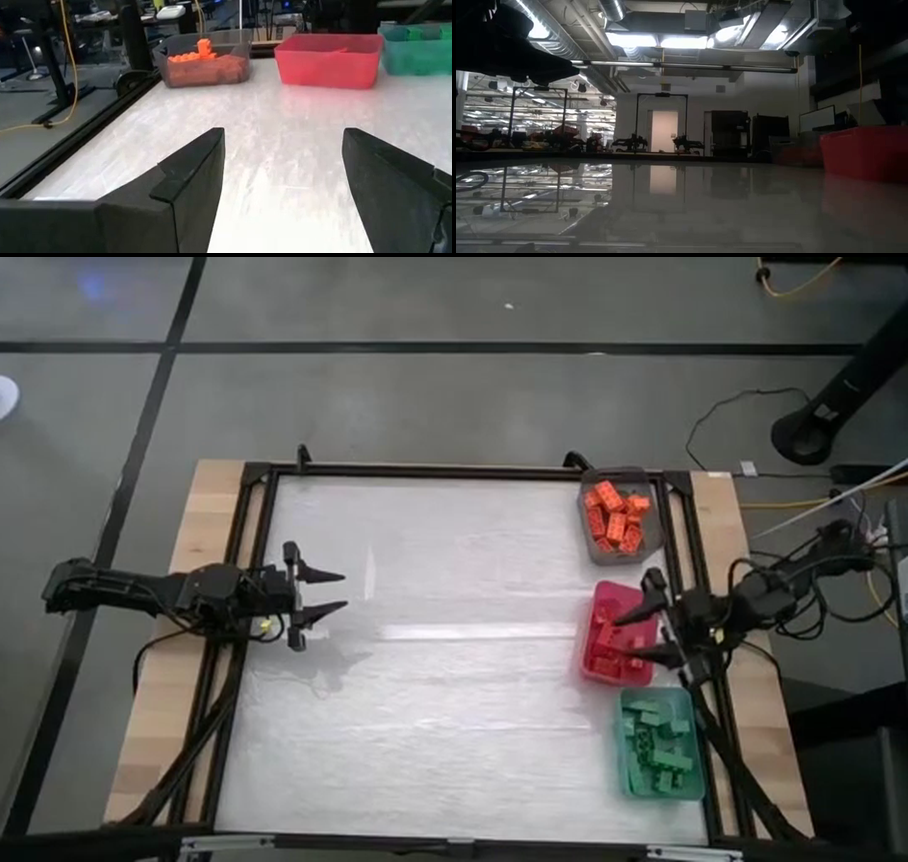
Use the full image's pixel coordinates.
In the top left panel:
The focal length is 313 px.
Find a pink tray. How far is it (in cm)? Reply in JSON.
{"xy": [330, 59], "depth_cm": 53.6}
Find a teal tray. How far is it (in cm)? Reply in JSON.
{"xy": [439, 49], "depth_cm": 53.8}
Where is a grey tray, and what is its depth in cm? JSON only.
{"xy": [204, 59], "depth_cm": 61.4}
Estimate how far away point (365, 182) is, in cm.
8.7
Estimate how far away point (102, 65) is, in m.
3.583
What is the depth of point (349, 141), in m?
0.099
